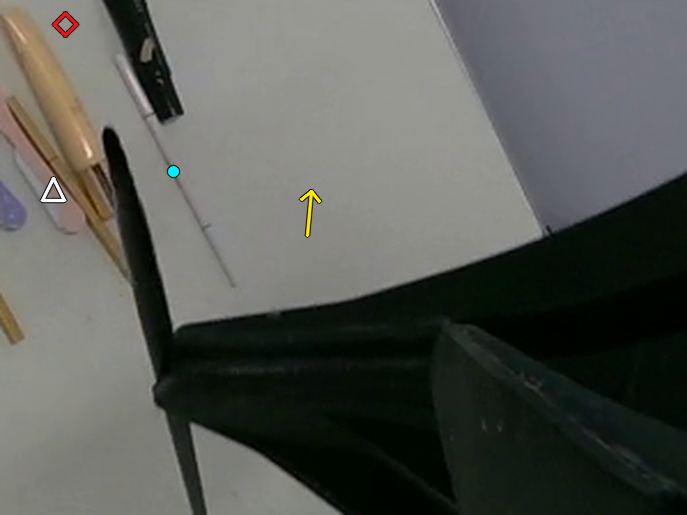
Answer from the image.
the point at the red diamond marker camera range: 19 inches
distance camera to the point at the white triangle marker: 18 inches
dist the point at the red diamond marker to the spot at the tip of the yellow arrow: 8 inches
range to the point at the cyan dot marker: 20 inches
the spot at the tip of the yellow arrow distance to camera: 23 inches
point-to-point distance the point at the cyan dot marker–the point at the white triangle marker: 3 inches
